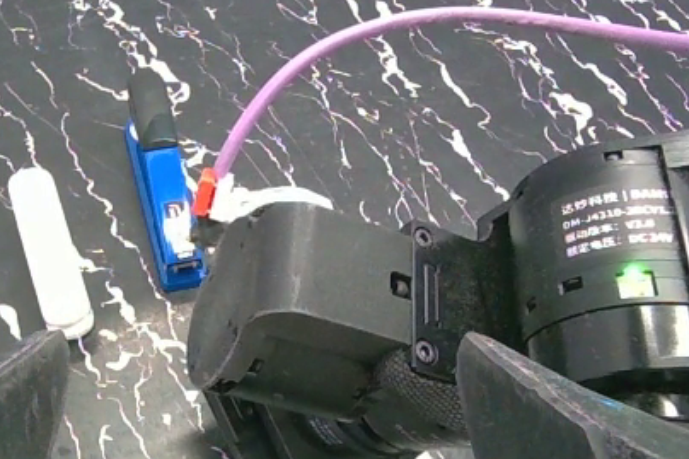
Q1. At which pixel can you see the blue stapler, and how far away, in centimeters? It may not be in the frame, in which case answer n/a.
A1. [164, 203], 44.0 centimetres

